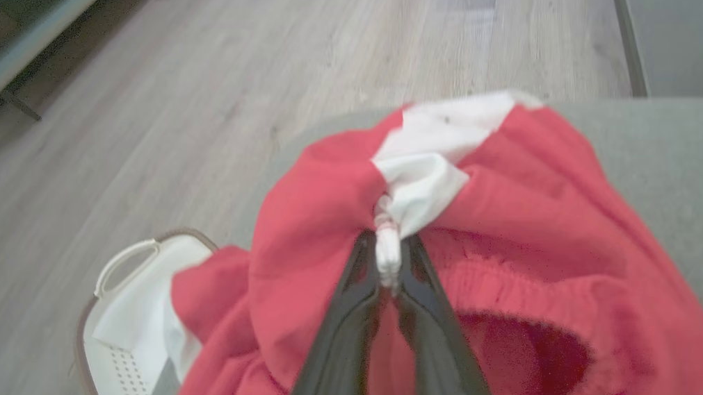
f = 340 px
How far does the wooden floor near 290,52 sit from pixel 24,123?
1: 1.9ft 2: 4.1ft 3: 8.6ft
Answer:
2
Pixel 24,123 or the wooden floor near 290,52: which one is nearer the camera?
1: pixel 24,123 2: the wooden floor near 290,52
Answer:
2
How far does pixel 192,43 lie from the point of view of this shot?
1: 50.1ft 2: 4.9ft 3: 23.1ft 4: 10.7ft
Answer:
2
